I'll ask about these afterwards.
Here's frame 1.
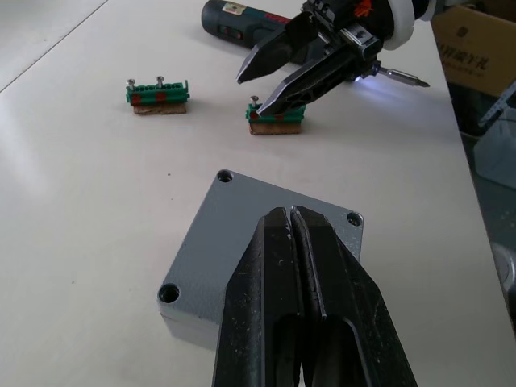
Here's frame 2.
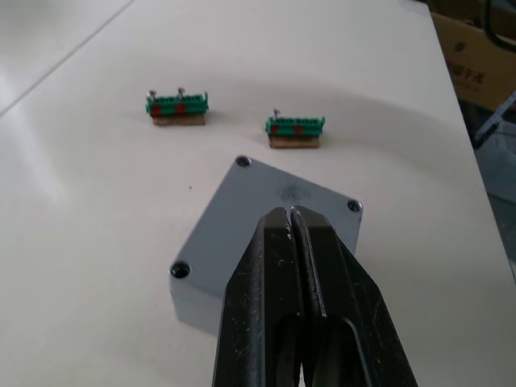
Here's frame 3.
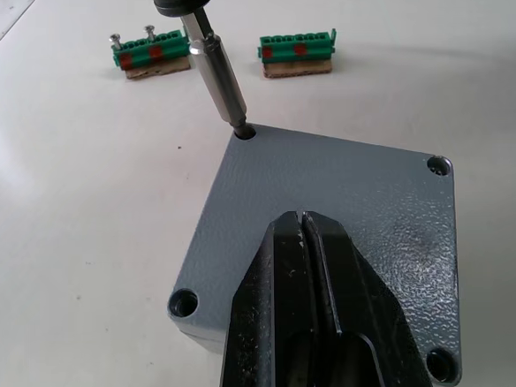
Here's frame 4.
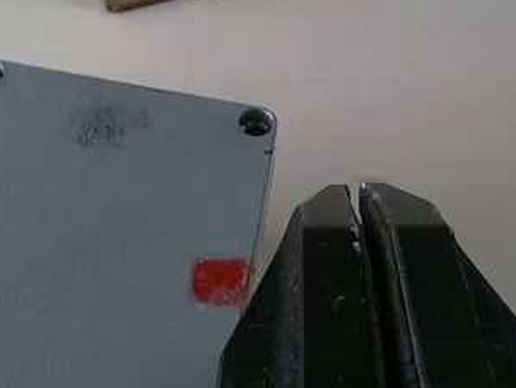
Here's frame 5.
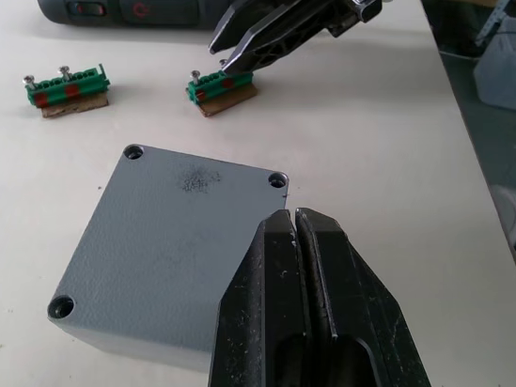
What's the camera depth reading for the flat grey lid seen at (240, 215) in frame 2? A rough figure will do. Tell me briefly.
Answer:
15cm or so.
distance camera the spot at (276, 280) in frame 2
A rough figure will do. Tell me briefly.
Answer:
The camera is 6cm from the spot at (276, 280) in frame 2.
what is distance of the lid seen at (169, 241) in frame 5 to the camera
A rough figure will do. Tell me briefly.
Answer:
Its depth is about 14cm.
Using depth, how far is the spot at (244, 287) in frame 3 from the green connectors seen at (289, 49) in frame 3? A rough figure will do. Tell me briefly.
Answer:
About 19cm.
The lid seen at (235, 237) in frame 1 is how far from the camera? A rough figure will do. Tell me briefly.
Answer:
Around 14cm.
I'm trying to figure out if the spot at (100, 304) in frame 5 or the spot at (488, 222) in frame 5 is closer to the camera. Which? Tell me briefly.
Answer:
I'd say the spot at (100, 304) in frame 5.
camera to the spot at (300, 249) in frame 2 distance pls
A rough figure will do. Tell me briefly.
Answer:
It's about 7cm away.
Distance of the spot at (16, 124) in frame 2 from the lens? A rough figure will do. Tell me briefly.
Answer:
It's about 24cm away.
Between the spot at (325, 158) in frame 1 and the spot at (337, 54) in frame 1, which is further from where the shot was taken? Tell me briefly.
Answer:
The spot at (325, 158) in frame 1 is the more distant one.
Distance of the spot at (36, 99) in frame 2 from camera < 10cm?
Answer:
Nope
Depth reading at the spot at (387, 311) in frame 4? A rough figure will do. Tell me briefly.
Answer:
Roughly 7cm.
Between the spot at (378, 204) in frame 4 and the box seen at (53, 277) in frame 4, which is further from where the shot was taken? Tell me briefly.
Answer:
The farther one is the box seen at (53, 277) in frame 4.
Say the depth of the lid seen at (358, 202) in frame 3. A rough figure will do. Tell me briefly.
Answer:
The camera is 11cm from the lid seen at (358, 202) in frame 3.
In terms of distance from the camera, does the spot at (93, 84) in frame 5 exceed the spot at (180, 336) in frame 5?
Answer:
Yep
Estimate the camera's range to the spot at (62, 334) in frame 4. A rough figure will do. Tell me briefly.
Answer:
The spot at (62, 334) in frame 4 sits about 13cm away.
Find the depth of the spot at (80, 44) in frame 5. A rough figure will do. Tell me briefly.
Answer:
Its depth is about 28cm.
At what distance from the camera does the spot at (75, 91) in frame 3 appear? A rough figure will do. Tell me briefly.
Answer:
Somewhere near 23cm.
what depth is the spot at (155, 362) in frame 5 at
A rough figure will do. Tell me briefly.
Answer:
Around 16cm.
